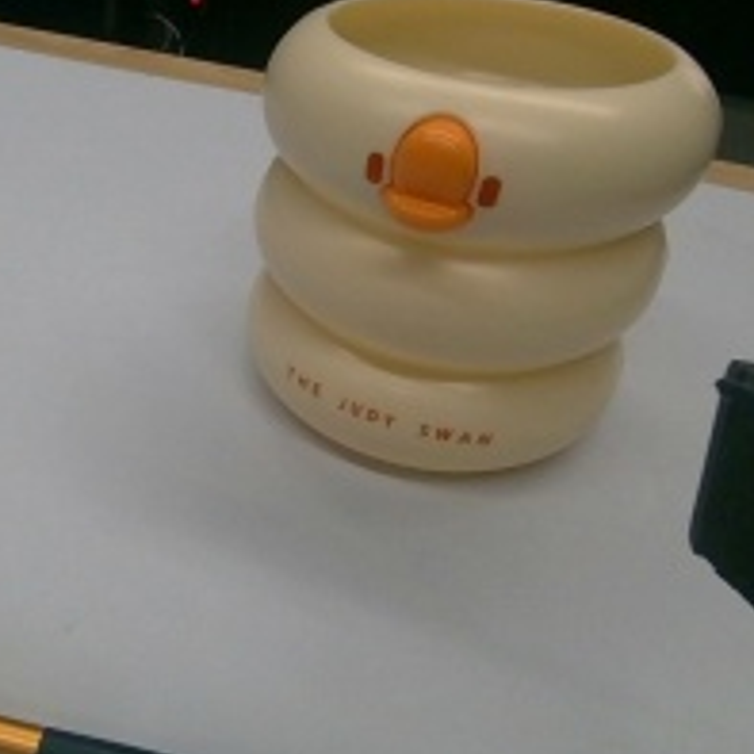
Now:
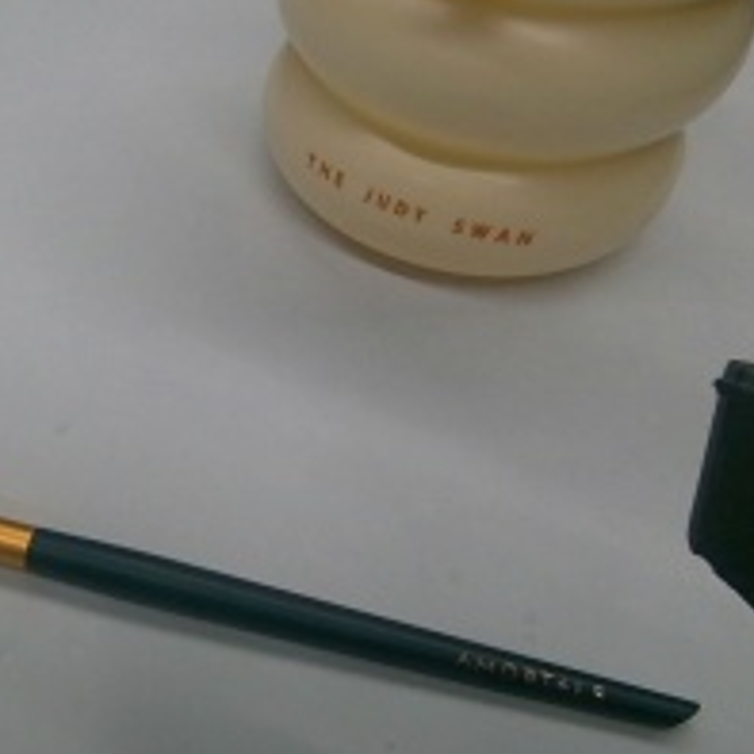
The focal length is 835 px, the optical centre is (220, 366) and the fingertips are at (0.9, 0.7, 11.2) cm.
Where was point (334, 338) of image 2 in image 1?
[318, 534]
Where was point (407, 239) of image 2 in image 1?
[380, 441]
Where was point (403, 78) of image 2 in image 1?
[366, 308]
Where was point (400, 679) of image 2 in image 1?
out of view
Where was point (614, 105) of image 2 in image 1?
[550, 326]
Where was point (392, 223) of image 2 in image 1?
[366, 428]
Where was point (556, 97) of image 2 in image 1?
[499, 322]
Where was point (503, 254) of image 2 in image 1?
[467, 452]
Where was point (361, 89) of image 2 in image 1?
[331, 316]
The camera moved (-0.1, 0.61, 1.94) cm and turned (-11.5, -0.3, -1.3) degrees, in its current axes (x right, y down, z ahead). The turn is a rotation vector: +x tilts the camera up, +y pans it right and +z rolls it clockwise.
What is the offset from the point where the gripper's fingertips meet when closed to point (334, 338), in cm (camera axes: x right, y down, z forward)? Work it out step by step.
Match in image 1: (318, 534)
Lens distortion: small
With the camera's turn undone = (318, 534) rotated by (11.5, 0.3, 1.3) degrees = (319, 366)
Parallax in y = 366 - 338 = 28 px
Pixels from centre = 366 - 366 = 0 px
Depth = (focal length * move down - pixels from centre * move ahead) / parallax = (835 * 0.61 - 0 * 1.94) / 28 = (509.35 - 0) / 28 = 509.35 / 28 = 18.2 cm
Right of the camera = (x - centre x) * depth / focal length = (334 - 220) * 18.2 / 835 = 2.5 cm
Down from the camera = (y - centre y) * depth / focal length = (338 - 366) * 18.2 / 835 = -0.6 cm
From the fingertips = (right, down, depth) - fingertips = (2.5, -0.6, 18.2) - (0.9, 0.7, 11.2) = (1.6, -1.3, 7.0) cm
Between the fingers? no
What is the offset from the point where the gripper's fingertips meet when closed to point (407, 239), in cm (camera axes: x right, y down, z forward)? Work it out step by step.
Match in image 1: (380, 441)
Lens distortion: small
With the camera's turn undone = (380, 441) rotated by (11.5, 0.3, 1.3) degrees = (385, 277)
Parallax in y = 277 - 239 = 38 px
Pixels from centre = 277 - 366 = -89 px
Depth = (focal length * move down - pixels from centre * move ahead) / parallax = (835 * 0.61 - (-89) * 1.94) / 38 = (509.35 - (-172.66)) / 38 = 682.01 / 38 = 17.9 cm
Right of the camera = (x - centre x) * depth / focal length = (407 - 220) * 17.9 / 835 = 4.0 cm
Down from the camera = (y - centre y) * depth / focal length = (239 - 366) * 17.9 / 835 = -2.7 cm
From the fingertips = (right, down, depth) - fingertips = (4.0, -2.7, 17.9) - (0.9, 0.7, 11.2) = (3.1, -3.4, 6.7) cm
Between the fingers? no
